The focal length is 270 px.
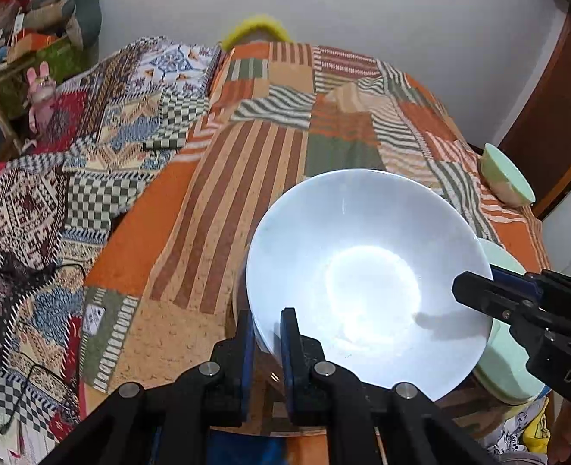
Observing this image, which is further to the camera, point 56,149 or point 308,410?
point 56,149

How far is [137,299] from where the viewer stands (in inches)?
7.56

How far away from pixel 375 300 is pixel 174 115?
0.485m

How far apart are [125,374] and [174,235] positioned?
0.447ft

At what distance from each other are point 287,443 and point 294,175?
267mm

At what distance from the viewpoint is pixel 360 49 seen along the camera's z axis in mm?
1229

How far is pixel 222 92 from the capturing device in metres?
0.501

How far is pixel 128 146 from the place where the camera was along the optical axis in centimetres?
39.9

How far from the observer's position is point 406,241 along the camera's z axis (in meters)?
0.173

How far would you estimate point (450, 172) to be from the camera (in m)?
0.342

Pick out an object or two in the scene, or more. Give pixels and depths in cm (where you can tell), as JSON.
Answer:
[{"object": "large white bowl", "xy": [368, 282], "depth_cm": 16.9}, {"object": "checked quilt", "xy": [53, 195], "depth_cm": 35.3}, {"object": "small green bowl", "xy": [506, 180]}, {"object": "orange striped patchwork cover", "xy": [226, 212], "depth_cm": 25.4}, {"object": "mint green plate", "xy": [502, 359]}]

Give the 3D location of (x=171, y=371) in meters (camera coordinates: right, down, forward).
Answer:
(-0.080, 0.098, 0.157)

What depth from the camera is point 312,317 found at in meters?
0.148

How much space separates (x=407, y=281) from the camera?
168 mm

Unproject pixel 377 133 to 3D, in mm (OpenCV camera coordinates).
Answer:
(153, -164, 397)

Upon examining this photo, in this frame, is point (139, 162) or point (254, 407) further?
point (139, 162)

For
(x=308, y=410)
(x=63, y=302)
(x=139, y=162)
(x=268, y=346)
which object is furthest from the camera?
(x=139, y=162)

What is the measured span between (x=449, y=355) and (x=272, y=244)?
0.119 m
